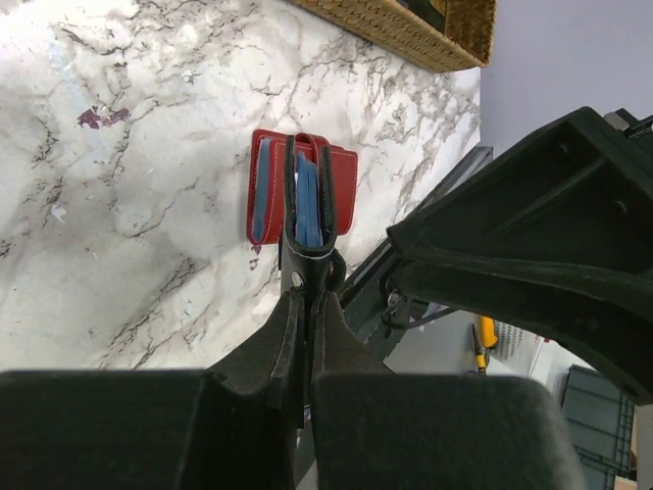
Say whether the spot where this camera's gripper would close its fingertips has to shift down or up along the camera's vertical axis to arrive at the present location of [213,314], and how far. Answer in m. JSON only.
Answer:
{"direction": "down", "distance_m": 0.025}

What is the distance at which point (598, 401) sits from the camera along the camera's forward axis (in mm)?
2263

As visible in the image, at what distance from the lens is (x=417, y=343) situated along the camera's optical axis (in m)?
0.592

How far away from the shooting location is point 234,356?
85 millimetres

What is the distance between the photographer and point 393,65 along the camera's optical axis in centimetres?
40.6

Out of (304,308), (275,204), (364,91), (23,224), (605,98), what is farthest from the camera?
(605,98)

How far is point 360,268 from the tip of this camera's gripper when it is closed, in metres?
0.277

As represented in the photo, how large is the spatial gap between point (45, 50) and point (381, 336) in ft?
1.347

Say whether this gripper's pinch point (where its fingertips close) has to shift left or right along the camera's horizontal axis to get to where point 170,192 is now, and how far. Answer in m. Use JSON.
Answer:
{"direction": "left", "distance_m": 0.085}

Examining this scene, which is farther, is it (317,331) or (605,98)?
(605,98)

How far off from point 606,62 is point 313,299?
2.102 ft

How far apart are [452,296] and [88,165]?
0.187 meters

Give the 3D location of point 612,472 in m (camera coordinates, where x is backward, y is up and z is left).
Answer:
(-2.020, -1.133, -1.443)

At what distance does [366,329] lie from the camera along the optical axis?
0.454 m

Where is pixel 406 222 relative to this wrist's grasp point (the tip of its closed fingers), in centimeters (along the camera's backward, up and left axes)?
(-1.2, 3.0, -3.8)

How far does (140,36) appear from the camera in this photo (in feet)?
0.658

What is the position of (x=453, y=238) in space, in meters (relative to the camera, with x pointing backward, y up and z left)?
(-0.153, 0.004, -0.047)

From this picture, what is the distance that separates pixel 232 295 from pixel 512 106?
58.1 centimetres

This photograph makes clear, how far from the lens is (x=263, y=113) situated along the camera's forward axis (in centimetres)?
27.7

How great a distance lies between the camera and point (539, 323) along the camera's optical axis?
18.0 centimetres

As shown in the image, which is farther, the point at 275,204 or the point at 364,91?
the point at 364,91

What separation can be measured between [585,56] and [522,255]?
0.581 m

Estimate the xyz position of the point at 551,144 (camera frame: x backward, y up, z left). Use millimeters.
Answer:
(-153, 41, -86)

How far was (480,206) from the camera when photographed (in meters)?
0.155

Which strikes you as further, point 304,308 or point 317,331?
point 304,308

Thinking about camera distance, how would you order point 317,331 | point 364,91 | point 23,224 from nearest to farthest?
point 317,331, point 23,224, point 364,91

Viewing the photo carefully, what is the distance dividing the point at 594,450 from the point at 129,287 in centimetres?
263.6
